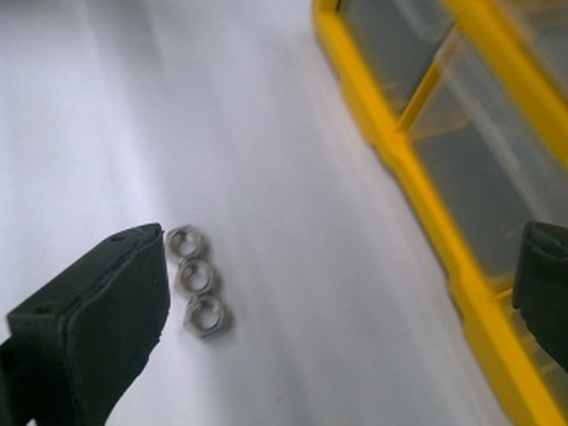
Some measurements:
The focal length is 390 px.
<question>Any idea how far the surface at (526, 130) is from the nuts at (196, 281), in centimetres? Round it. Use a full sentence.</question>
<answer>The surface at (526, 130) and the nuts at (196, 281) are 18 cm apart.</answer>
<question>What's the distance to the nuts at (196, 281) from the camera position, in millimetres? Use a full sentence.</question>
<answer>Seen from the camera, the nuts at (196, 281) lies at a depth of 218 mm.</answer>
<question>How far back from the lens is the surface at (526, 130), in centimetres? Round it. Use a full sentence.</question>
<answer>The z-distance from the camera to the surface at (526, 130) is 16 cm.</answer>
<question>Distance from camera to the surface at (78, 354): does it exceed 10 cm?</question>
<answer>no</answer>
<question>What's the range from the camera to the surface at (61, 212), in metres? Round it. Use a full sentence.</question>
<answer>The surface at (61, 212) appears at a camera distance of 0.23 m.</answer>
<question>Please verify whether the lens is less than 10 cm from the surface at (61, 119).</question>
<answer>no</answer>
